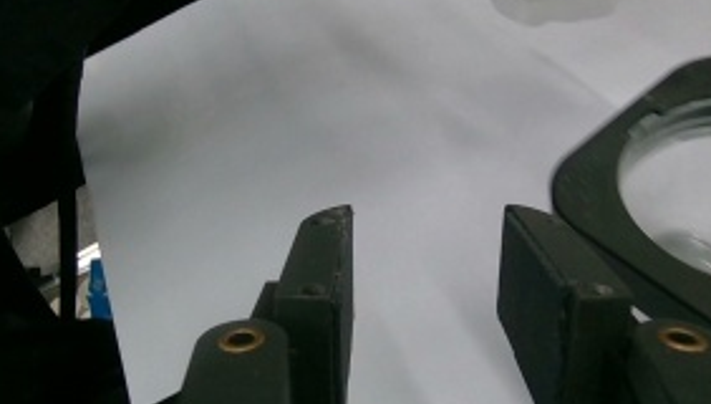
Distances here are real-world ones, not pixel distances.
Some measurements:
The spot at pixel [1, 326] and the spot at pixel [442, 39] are 28.4 cm apart.
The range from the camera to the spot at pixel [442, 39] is 32.1 cm.
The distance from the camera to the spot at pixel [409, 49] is 32.4 cm.
